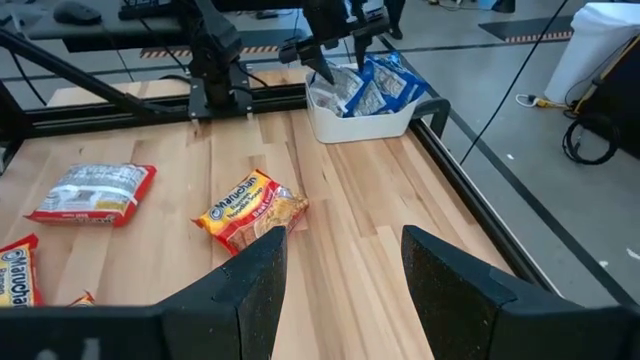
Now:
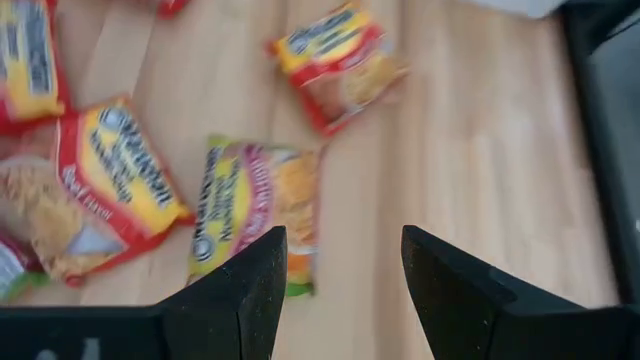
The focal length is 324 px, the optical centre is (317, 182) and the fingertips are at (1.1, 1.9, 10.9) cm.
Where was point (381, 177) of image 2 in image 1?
[307, 287]
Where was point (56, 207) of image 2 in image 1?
out of view
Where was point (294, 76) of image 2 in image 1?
[219, 236]
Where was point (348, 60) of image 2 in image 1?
[257, 211]
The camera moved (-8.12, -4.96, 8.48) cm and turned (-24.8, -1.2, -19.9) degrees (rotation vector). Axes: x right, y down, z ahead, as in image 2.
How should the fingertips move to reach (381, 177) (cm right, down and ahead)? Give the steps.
Same point in image 1: (307, 287)
Lens distortion: small
Corrected for the turn = (307, 287) rotated by (24.8, 1.2, 19.9) degrees = (304, 138)
Shift in x = 304 - 381 = -77 px
Pixels from centre = 304 - 317 = -13 px
Depth = (focal length * move right - pixels from centre * move ahead) / shift = (324 * (-8.12) - (-13) * 8.48) / (-77) = (-2630.88 - (-110.24)) / (-77) = -2520.64 / (-77) = 32.7 cm
Right of the camera = (x - centre x) * depth / focal length = (381 - 317) * 32.7 / 324 = 6.5 cm
Down from the camera = (y - centre y) * depth / focal length = (177 - 182) * 32.7 / 324 = -0.5 cm
Offset = (right, down, depth) - fingertips = (6.5, -0.5, 32.7) - (1.1, 1.9, 10.9) = (5.4, -2.4, 21.8) cm
Between the fingers? no
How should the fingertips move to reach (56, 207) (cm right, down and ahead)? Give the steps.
Same point in image 1: out of view, so can't triangulate
Estimated depth ≈ 23.4 cm
Right of the camera ≈ -19.1 cm
Down from the camera ≈ 1.9 cm
Offset = (right, down, depth) - fingertips = (-19.1, 1.9, 23.4) - (1.1, 1.9, 10.9) = (-20.2, 0.0, 12.5) cm
Between the fingers? no
